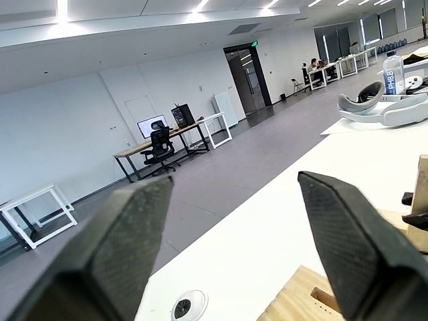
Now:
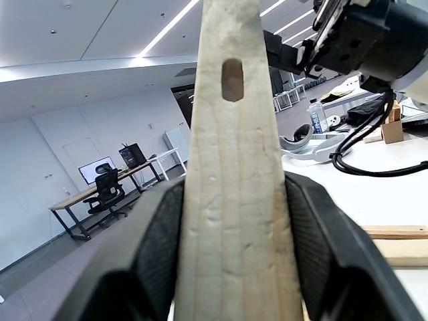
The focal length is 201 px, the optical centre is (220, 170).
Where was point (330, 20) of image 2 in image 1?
out of view
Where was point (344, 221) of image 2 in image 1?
on the gripper
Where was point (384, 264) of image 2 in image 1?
on the gripper
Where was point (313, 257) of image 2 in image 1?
on the gripper
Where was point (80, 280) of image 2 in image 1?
on the gripper
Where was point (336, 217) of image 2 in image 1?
on the gripper
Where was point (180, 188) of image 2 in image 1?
on the gripper
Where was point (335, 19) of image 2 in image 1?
out of view
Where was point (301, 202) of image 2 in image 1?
on the gripper
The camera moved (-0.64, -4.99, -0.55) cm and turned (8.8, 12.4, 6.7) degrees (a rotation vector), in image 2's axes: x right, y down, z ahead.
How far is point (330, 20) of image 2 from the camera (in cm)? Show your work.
In image 1: out of view, so can't triangulate
Depth by eye ≈ 14.4 cm
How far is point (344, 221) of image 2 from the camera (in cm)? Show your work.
In image 1: it moves with the camera, so can't triangulate
Depth by eye ≈ 5.7 cm
